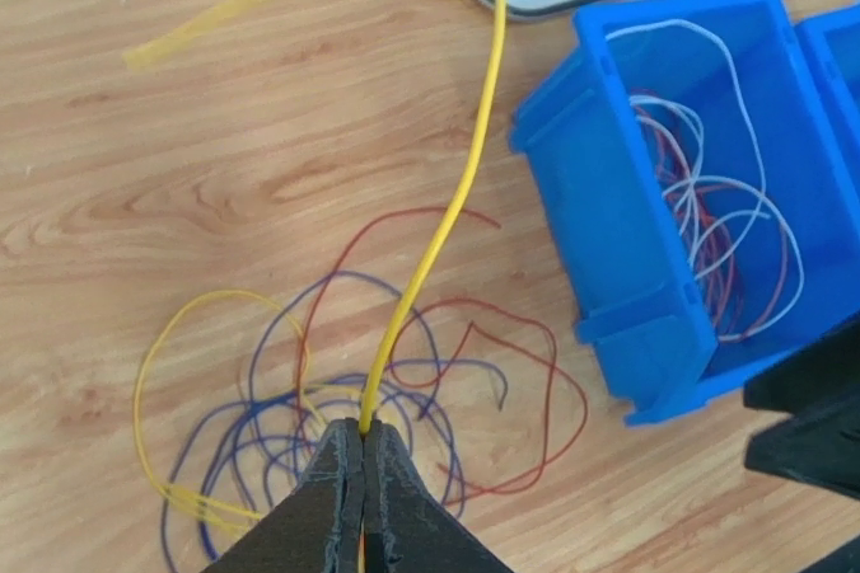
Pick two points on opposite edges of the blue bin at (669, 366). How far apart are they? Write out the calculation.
Real span ≈ 17.6 cm
Edge pixels: (555, 240), (831, 134)
Span in pixels = sqrt((831 - 555)^2 + (240 - 134)^2) = 296 px
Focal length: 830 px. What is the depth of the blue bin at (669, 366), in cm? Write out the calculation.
Distance = focal length * real span / span in pixels = 830 * 17.6 / 296 = 49.4 cm
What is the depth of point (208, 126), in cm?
49.8
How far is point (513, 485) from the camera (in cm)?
51.4
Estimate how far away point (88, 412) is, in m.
0.45
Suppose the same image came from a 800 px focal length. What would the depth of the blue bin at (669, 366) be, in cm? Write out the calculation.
Distance = focal length * real span / span in pixels = 800 * 17.6 / 296 = 47.6 cm
